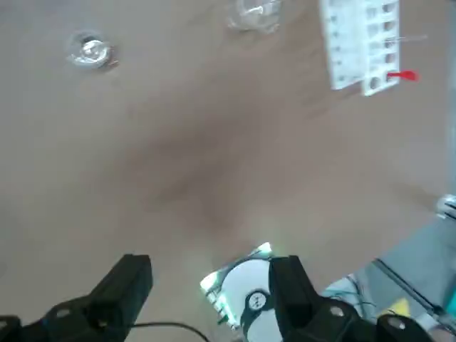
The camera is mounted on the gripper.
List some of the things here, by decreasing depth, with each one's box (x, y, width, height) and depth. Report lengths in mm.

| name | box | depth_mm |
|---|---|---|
| small clear glass vial | [227, 0, 54, 33] | 483 |
| small clear glass vial | [67, 31, 45, 38] | 428 |

